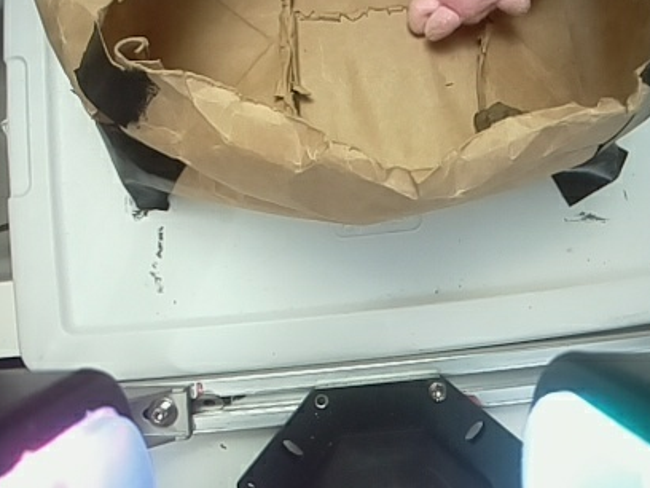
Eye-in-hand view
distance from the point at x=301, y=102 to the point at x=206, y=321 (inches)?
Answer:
5 inches
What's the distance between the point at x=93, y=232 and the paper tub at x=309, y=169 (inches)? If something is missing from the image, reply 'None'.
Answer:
7 inches
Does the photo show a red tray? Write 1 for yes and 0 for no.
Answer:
0
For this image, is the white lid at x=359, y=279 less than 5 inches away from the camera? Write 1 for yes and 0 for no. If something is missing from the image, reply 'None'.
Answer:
0
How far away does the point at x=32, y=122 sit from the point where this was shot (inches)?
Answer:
12 inches
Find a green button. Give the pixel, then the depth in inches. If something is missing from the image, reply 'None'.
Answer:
None
